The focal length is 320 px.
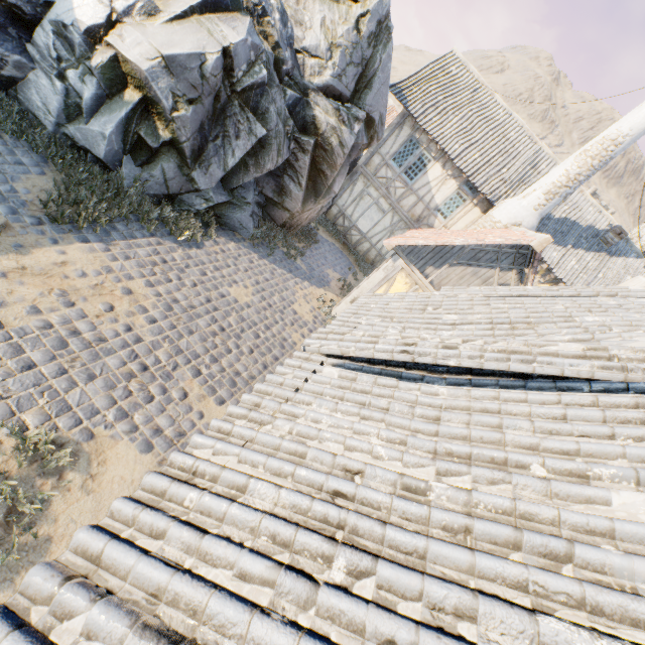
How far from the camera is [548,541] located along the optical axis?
1.46 meters

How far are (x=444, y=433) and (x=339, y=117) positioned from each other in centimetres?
1065

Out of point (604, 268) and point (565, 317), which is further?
point (604, 268)

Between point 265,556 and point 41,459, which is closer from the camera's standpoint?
point 265,556

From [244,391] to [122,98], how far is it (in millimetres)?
7047

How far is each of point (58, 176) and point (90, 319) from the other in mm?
3616

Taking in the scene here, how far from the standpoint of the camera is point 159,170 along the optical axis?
7.98 m

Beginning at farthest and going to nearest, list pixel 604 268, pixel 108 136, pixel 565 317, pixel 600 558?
pixel 604 268
pixel 108 136
pixel 565 317
pixel 600 558

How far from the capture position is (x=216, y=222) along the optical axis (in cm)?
946

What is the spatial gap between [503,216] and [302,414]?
13.0 m

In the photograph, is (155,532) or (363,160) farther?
(363,160)

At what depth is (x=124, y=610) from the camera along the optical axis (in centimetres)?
123

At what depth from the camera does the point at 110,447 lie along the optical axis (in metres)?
4.42

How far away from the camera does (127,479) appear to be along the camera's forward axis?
4.34 m

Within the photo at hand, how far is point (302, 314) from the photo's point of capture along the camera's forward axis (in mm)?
9727

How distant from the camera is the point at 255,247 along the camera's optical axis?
1015cm

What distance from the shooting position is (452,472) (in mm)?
1944

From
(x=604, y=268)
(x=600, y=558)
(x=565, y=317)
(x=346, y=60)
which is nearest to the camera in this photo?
(x=600, y=558)

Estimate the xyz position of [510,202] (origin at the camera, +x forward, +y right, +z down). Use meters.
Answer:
(12.39, 7.22, -4.63)

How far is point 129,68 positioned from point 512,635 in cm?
1001

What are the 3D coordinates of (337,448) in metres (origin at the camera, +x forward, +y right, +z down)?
(2.17, 0.10, 0.85)

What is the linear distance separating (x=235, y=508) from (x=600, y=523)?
5.78ft

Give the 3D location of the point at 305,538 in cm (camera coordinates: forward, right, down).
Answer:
(151, -8, 101)
